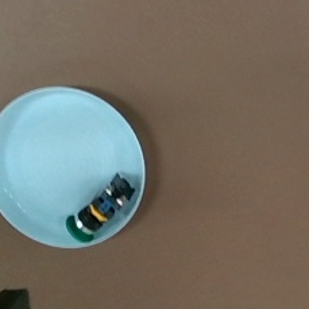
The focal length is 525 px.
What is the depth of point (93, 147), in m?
0.590
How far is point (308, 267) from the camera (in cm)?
59.8
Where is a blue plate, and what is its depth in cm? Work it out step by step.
Position in the image: (43, 159)
Opposite edges: (63, 86), (63, 247)
Span in the image = 247 − 86 = 161 px
Physical span ≈ 18.3 cm
Distance from the camera = focal length × physical span ÷ span in the image = 525 × 18.3 ÷ 161 = 59.7 cm
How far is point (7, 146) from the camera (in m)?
0.597
